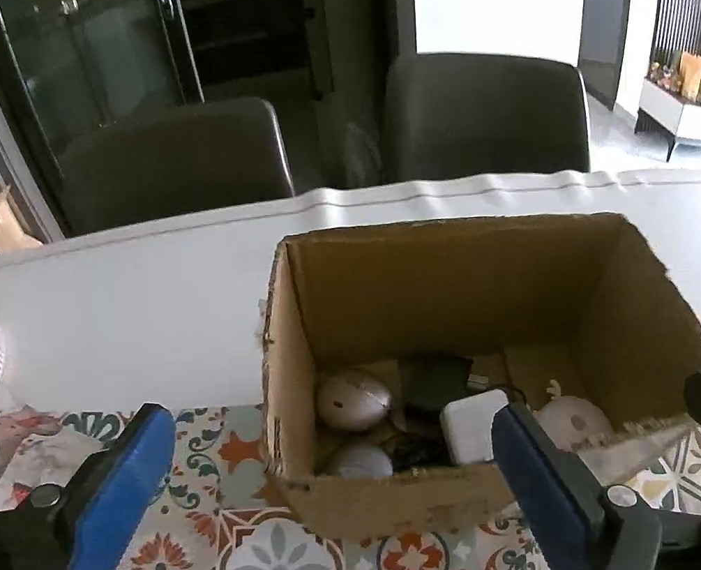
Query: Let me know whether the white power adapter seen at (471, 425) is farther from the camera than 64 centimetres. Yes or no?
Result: no
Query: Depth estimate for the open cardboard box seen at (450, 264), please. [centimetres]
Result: Somewhere near 27.4 centimetres.
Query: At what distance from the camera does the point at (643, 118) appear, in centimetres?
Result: Somewhere near 213.8 centimetres.
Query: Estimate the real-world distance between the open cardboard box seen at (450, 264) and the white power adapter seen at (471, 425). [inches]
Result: Straight line: 4.1 inches.
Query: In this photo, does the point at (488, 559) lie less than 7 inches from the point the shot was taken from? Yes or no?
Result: no
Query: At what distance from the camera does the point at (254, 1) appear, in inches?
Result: About 87.3 inches.
